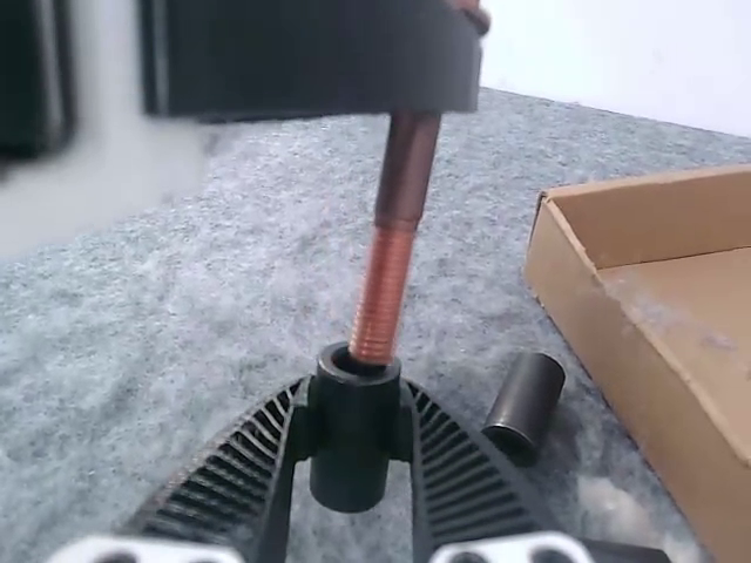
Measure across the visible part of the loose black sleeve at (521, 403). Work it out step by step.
True size ~ 1.8 cm
Edges: (499, 393), (552, 418)
Apparent size = sqrt((552 - 499)**2 + (418 - 393)**2) = 59 px
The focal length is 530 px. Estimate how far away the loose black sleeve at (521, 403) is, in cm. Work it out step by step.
Distance = focal length * true size / apparent size = 530 * 1.8 / 59 = 16.2 cm
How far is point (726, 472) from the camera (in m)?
0.127
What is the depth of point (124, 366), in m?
0.198
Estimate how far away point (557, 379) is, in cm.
17.5
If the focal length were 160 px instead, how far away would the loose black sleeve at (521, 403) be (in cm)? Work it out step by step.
Distance = focal length * true size / apparent size = 160 * 1.8 / 59 = 4.9 cm
